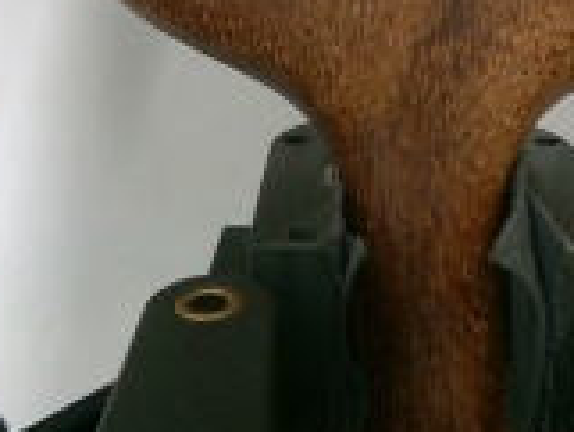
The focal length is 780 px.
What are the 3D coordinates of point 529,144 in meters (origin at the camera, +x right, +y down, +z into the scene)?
(0.032, -0.010, 0.101)

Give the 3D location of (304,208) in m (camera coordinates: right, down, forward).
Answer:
(0.002, -0.001, 0.087)

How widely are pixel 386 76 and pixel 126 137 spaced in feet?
0.37

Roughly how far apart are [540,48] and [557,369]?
0.04 m

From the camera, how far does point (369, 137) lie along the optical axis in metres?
0.09

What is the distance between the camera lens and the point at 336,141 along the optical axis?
0.09m

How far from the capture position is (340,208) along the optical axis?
0.09 m

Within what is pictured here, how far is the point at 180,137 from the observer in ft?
0.63

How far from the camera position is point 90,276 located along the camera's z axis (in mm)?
187

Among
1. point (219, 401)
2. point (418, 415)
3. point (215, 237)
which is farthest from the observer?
point (215, 237)

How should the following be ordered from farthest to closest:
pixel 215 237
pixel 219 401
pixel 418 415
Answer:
pixel 215 237 → pixel 418 415 → pixel 219 401

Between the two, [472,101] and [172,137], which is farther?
[172,137]

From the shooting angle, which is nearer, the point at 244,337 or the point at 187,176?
the point at 244,337

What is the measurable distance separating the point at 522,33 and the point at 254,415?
2.21 inches

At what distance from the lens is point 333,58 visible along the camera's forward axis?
94mm

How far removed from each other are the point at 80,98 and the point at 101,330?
5.9cm

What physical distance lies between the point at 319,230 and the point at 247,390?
0.02 m

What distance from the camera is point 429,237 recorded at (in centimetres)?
9.0

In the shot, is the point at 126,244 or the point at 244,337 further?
the point at 126,244

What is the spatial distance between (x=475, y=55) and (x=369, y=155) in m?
0.02

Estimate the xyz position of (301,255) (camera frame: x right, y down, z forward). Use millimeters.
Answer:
(2, 4, 79)

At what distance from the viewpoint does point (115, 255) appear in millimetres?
187

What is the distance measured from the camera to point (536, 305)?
80mm
